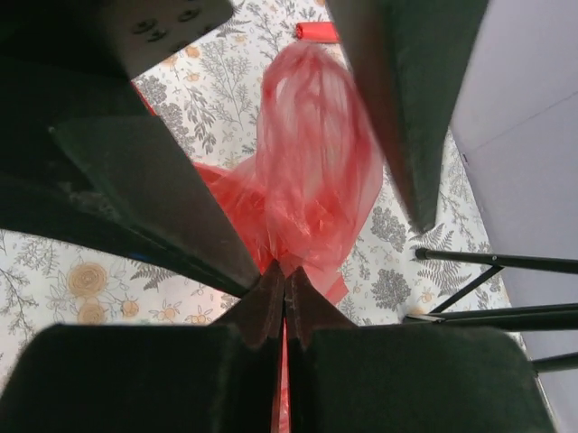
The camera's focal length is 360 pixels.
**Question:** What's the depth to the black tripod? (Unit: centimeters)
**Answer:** The camera is 26.0 cm from the black tripod.

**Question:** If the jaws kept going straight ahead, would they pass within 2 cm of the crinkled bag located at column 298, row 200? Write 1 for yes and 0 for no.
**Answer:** 0

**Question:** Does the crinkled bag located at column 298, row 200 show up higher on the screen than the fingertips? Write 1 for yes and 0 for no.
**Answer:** 1.

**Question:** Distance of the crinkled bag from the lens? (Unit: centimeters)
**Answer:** About 12.1 cm.

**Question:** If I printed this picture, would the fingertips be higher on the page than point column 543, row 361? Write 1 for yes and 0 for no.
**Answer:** 1.

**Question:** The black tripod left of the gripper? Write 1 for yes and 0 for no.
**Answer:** 0

